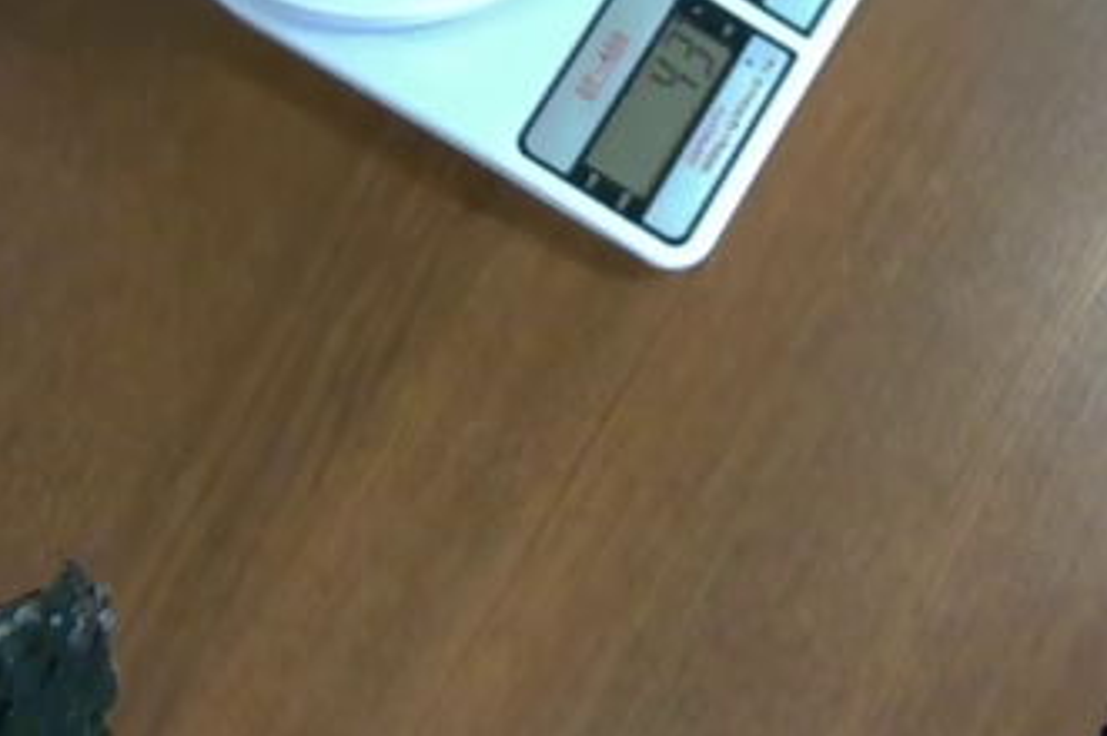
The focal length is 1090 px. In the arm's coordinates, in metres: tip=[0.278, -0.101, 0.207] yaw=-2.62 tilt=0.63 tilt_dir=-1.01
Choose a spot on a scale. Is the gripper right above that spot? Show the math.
Scale: at (596, 35)
Where the gripper would land: (643, 529)
Offset right in the picture ≈ -0.015 m
Offset up in the picture ≈ 0.139 m
Picture right, in the arm's axes = (cos(yaw), sin(yaw)) = (cos(-2.62), sin(-2.62)) = (-0.867, -0.498)
Picture up, in the arm's axes = (-sin(yaw), cos(yaw)) = (0.498, -0.867)
Move = offset right × picture right + offset up × picture up = -0.015 × (-0.867, -0.498) + 0.139 × (0.498, -0.867) = (0.082, -0.113) m
Target = tip + move = (0.278, -0.101) + (0.082, -0.113) = (0.360, -0.214) m
Distance to move = √(0.082² + (-0.113)²) = 0.140 m
Lined up (within 0.02 m)? 0.140 ≥ 0.02, so no
